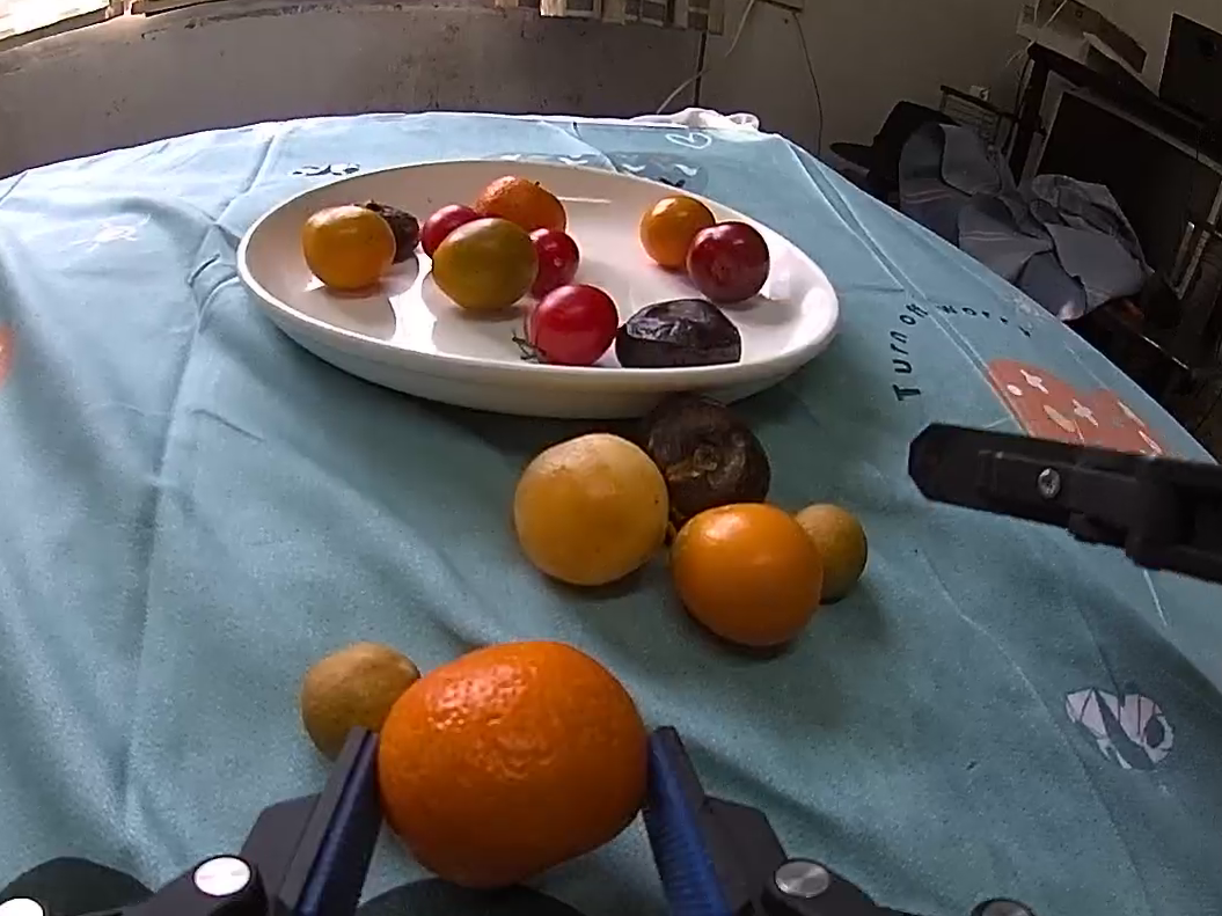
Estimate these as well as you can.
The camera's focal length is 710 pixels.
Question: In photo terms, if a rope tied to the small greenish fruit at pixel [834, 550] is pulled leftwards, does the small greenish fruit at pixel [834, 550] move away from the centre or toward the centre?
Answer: Toward the centre.

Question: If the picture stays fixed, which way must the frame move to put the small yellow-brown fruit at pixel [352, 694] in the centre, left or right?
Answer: Left.

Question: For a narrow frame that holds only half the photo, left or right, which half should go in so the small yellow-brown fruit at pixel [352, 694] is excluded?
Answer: Right.

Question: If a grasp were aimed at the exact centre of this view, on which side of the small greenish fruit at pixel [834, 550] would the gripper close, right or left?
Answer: Left.

